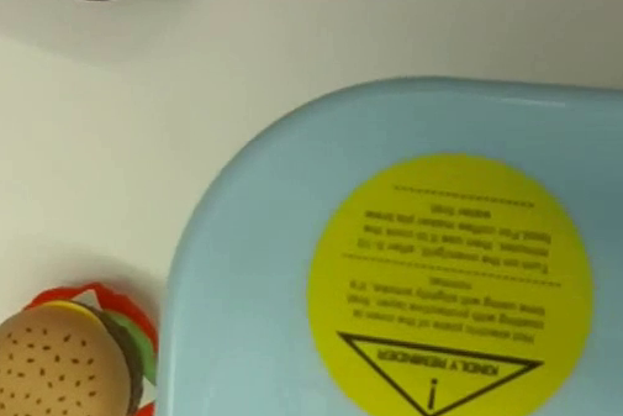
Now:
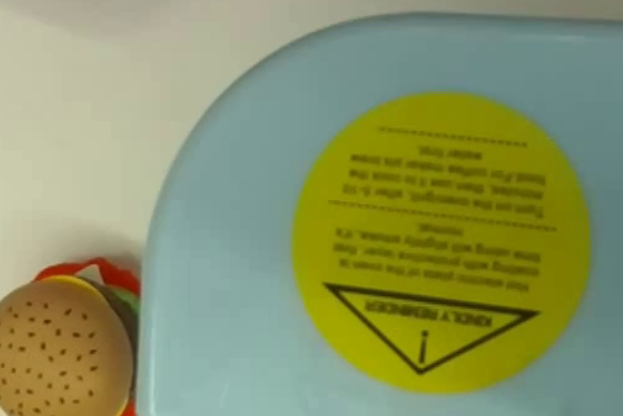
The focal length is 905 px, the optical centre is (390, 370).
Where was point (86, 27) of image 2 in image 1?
[85, 56]
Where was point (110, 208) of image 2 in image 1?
[111, 233]
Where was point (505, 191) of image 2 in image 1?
[512, 248]
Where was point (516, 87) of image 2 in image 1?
[523, 150]
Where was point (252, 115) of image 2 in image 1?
[270, 171]
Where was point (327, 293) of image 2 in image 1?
[341, 341]
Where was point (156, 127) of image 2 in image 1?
[153, 155]
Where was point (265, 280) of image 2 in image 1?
[281, 328]
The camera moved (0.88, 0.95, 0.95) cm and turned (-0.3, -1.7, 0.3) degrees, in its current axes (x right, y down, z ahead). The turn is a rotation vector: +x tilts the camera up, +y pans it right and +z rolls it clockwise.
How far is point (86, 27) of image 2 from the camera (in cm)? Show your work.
Match in image 1: (85, 56)
Lens distortion: small
Corrected for the turn = (85, 56) rotated by (0.3, 1.7, -0.3) degrees = (112, 55)
Disparity in y = 55 - 27 = 28 px
Pixels from centre = 55 - 370 = -315 px
Depth = (focal length * move down - pixels from centre * move ahead) / disparity = (905 * 0.95 - (-315) * 0.95) / 28 = (859.75 - (-299.25)) / 28 = 1159 / 28 = 41.4 cm
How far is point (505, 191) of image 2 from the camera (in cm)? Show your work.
Match in image 1: (512, 248)
Lens distortion: small
Corrected for the turn = (512, 248) rotated by (0.3, 1.7, -0.3) degrees = (539, 242)
Disparity in y = 242 - 191 = 51 px
Pixels from centre = 242 - 370 = -128 px
Depth = (focal length * move down - pixels from centre * move ahead) / disparity = (905 * 0.95 - (-128) * 0.95) / 51 = (859.75 - (-121.6)) / 51 = 981.35 / 51 = 19.2 cm
